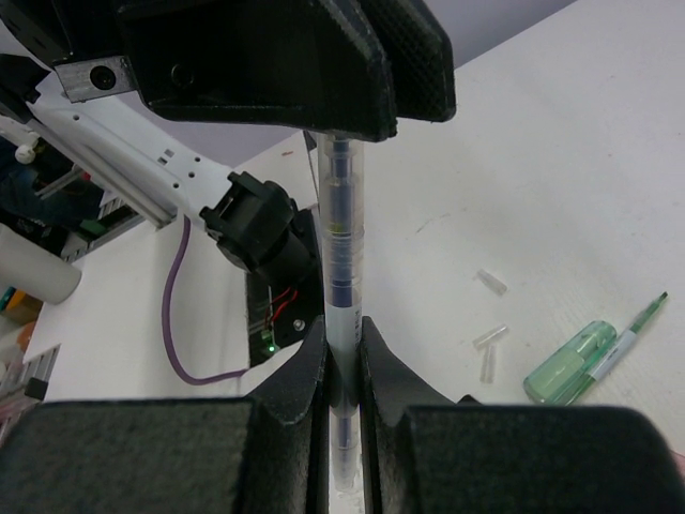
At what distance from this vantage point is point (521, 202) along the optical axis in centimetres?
44.7

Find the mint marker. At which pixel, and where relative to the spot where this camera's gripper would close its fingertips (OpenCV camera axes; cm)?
(613, 357), offset (20.5, 5.4, 17.3)

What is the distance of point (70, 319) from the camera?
2.433 ft

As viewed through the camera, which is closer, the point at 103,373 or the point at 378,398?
the point at 378,398

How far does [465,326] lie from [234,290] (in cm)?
32.0

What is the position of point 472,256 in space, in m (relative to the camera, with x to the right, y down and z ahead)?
(0.127, -0.007, 0.438)

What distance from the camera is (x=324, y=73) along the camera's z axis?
65mm

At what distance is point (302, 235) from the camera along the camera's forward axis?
1.799 ft

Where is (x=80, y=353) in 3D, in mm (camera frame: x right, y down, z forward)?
(-434, 145, 669)

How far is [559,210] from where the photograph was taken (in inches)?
16.57

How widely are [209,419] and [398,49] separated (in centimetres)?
5.8

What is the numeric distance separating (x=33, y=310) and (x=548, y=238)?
95.21 inches

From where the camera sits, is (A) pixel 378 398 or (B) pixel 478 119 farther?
(B) pixel 478 119

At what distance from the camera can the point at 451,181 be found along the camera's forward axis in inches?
20.04

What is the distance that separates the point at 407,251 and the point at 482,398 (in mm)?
186

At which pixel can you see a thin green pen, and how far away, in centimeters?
(632, 332), 32.7 centimeters

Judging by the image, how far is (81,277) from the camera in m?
0.806

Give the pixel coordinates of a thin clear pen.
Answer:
(340,246)

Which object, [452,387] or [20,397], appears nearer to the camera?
[452,387]

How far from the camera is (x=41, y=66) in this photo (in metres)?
0.388
